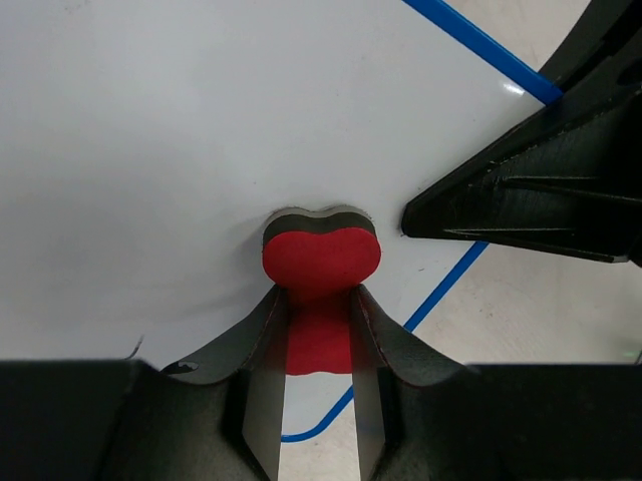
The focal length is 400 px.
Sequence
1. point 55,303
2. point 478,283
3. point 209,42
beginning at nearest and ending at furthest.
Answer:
point 209,42, point 55,303, point 478,283

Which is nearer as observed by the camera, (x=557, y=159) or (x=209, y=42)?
(x=209, y=42)

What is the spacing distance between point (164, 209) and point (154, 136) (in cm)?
2.5

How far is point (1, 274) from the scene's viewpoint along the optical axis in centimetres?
13.8

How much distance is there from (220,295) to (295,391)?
69mm

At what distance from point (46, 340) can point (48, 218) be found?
0.059 meters

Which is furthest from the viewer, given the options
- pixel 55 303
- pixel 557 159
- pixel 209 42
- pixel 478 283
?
pixel 478 283

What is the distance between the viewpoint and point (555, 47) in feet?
1.142

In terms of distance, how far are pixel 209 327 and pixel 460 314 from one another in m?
0.207

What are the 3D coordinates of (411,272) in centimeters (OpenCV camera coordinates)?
(3.5, 1.0, 15.6)

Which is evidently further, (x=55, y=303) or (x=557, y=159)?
(x=55, y=303)

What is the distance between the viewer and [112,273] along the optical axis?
0.467 feet

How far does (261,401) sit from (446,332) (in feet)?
0.794

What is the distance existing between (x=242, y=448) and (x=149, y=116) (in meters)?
0.093

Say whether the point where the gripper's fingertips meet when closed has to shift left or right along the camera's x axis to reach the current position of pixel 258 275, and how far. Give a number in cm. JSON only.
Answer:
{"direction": "left", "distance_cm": 2.3}

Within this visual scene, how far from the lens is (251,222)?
0.445ft

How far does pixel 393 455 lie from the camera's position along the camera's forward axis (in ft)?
0.210

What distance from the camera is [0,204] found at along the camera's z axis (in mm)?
124

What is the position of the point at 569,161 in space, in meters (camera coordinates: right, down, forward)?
(0.079, -0.027, 0.125)

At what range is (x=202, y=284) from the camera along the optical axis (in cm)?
14.8

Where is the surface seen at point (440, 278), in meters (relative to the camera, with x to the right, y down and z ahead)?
(0.047, 0.013, 0.159)

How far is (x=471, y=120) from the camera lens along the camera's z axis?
12.5cm

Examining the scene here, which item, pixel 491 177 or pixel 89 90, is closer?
pixel 89 90

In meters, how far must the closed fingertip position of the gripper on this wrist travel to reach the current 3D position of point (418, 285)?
0.042

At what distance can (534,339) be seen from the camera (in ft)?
1.093

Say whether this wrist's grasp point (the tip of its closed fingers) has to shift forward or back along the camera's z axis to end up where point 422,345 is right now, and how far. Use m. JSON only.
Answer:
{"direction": "back", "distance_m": 0.060}

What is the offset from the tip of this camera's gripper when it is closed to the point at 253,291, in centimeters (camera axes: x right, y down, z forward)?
(-2.5, 0.0, 0.2)
